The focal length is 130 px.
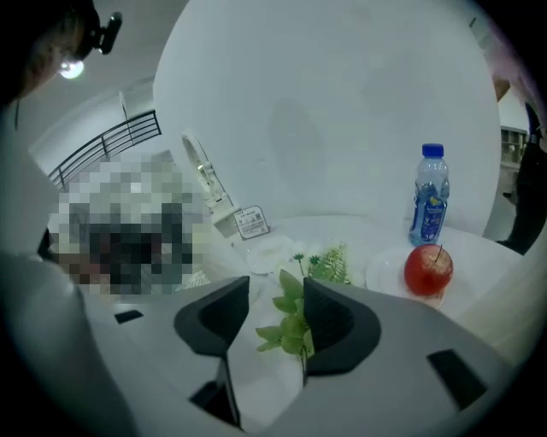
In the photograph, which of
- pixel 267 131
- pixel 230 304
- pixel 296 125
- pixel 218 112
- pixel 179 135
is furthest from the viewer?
pixel 179 135

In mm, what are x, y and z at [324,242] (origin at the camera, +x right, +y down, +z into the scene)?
(134, 80, 342)

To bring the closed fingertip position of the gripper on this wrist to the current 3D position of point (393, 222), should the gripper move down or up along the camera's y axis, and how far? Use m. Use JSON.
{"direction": "up", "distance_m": 0.030}

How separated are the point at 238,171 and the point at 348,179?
24.25 inches

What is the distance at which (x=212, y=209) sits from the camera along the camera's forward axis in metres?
1.09

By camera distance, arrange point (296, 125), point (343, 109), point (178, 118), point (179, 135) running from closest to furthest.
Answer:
point (343, 109), point (296, 125), point (178, 118), point (179, 135)

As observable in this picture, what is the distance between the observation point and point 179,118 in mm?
1001

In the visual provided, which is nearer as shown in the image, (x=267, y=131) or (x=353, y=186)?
(x=353, y=186)

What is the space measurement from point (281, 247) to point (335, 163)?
0.30 meters

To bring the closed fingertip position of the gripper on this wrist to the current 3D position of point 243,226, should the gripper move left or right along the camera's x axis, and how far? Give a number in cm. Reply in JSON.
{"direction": "left", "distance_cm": 12.8}

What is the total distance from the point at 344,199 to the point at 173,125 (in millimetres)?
2104

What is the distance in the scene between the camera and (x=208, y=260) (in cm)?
19.9

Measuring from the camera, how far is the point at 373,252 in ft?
0.80

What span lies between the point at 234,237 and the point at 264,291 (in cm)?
35.5

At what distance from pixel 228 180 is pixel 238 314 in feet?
3.11

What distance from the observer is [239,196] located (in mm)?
911

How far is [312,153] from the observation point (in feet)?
1.27

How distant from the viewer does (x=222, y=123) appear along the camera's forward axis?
0.60 meters

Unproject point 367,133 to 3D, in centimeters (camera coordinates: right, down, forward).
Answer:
(22.7, -20.3, 25.1)

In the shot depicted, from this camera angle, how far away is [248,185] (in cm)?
75.4

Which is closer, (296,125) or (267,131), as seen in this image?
(296,125)

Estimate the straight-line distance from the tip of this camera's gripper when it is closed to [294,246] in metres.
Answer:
0.27

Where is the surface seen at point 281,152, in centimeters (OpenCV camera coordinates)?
(2.0, -24.0, 46.7)

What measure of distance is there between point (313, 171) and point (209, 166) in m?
0.95

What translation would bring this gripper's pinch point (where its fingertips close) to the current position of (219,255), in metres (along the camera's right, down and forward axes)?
(-0.094, 0.020, 0.103)

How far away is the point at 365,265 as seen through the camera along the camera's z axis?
0.23m

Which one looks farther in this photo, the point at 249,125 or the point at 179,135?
the point at 179,135
